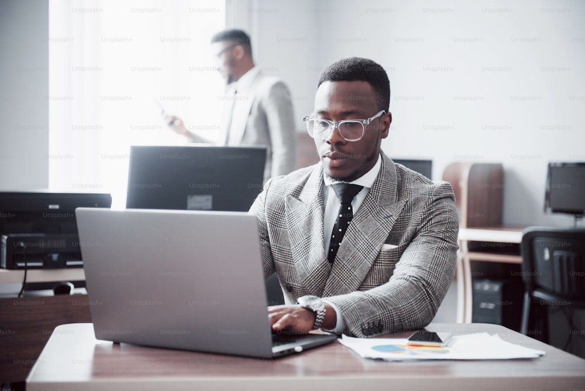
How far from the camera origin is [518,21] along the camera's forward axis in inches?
163

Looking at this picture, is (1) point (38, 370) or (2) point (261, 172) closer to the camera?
(1) point (38, 370)

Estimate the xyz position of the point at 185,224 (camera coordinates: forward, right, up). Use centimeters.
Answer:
(104, -17, -5)

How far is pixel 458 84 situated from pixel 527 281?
1.76 m

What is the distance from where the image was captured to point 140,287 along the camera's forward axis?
1115 mm

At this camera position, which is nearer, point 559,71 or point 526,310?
point 526,310

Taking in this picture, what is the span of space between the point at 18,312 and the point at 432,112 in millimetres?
3250

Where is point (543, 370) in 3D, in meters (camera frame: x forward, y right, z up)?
(1.05, 0.41, -0.28)

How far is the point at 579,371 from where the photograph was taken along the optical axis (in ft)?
3.44

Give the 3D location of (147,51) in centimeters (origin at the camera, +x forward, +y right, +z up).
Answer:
(436, -99, 98)

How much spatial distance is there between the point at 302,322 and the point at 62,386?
1.46ft

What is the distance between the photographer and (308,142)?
5.09 meters

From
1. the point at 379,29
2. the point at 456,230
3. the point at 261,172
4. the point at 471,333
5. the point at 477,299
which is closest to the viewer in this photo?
the point at 471,333

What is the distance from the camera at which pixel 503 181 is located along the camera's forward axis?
4.22m

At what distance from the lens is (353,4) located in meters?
5.17

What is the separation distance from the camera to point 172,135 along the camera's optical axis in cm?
446

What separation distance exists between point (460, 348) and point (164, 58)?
3705mm

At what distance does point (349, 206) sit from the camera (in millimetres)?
1649

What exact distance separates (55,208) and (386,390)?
1761 millimetres

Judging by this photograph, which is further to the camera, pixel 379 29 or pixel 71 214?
pixel 379 29

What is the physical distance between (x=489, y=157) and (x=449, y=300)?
41.3 inches

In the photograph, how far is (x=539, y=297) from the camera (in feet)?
10.3

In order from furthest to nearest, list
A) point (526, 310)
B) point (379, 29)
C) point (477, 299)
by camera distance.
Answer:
point (379, 29)
point (477, 299)
point (526, 310)
